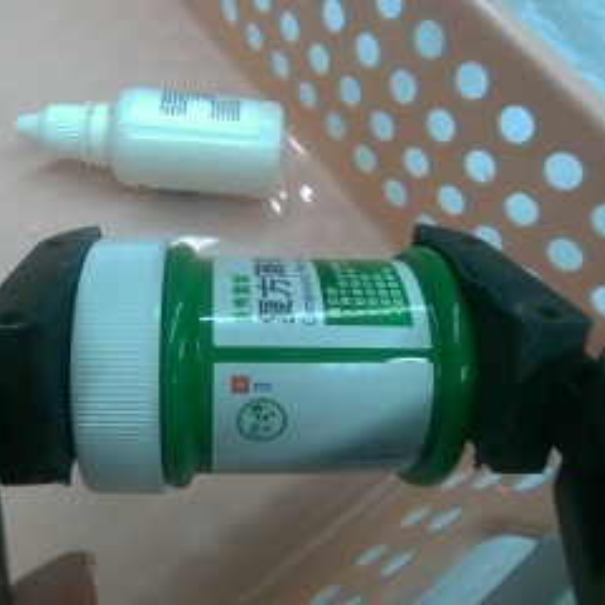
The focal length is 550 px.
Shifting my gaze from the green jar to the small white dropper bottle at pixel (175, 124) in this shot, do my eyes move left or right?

left

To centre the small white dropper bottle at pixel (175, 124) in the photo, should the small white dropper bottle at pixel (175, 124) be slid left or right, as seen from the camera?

right

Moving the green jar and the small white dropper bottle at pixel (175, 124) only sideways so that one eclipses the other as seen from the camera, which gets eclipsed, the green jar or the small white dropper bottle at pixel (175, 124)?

the small white dropper bottle

